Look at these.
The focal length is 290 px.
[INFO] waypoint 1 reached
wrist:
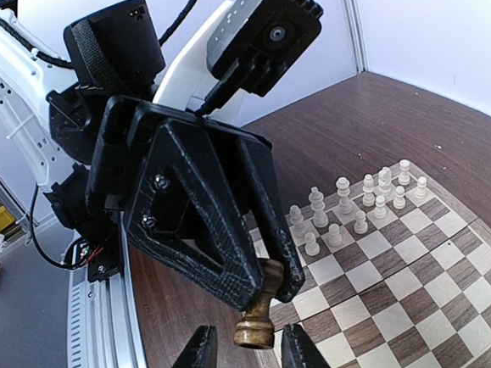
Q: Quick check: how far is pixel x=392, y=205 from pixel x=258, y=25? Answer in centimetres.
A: ~29.2cm
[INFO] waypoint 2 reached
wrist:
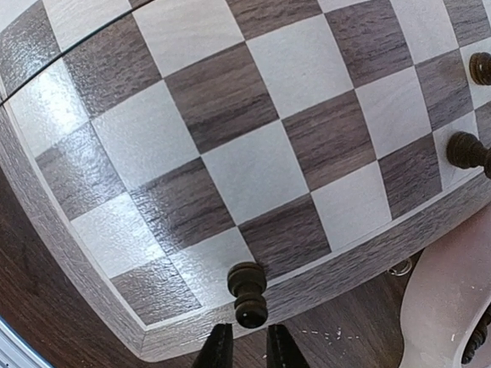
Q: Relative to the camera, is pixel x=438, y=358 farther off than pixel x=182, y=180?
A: Yes
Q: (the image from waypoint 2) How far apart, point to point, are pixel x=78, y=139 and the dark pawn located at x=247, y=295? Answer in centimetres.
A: ~8.4cm
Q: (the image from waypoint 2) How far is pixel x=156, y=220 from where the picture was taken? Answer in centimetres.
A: ~10.5cm
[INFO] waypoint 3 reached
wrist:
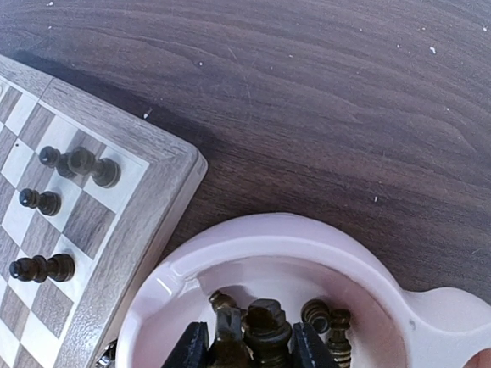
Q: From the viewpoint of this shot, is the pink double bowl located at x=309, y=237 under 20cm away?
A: Yes
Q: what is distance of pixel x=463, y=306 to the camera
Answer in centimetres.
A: ~11.3cm
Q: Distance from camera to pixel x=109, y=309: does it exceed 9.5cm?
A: Yes
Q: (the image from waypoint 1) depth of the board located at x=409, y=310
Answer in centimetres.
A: ~22.0cm
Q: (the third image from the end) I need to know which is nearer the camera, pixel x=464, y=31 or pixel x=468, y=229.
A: Pixel x=468, y=229
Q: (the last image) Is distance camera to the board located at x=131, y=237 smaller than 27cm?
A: Yes
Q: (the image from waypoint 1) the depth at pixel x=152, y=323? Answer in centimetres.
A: ~32.2cm
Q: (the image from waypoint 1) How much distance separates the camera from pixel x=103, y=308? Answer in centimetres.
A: ~35.8cm
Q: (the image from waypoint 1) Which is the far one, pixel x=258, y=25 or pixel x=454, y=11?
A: Pixel x=454, y=11
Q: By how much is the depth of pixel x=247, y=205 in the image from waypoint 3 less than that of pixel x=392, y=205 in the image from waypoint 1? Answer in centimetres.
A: 15.6cm
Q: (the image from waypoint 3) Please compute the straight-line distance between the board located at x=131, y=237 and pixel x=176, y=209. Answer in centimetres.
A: ~2.9cm
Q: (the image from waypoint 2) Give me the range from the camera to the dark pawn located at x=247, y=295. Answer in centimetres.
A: ~9.7cm
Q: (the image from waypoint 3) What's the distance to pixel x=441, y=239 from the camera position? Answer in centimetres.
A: ~14.7cm
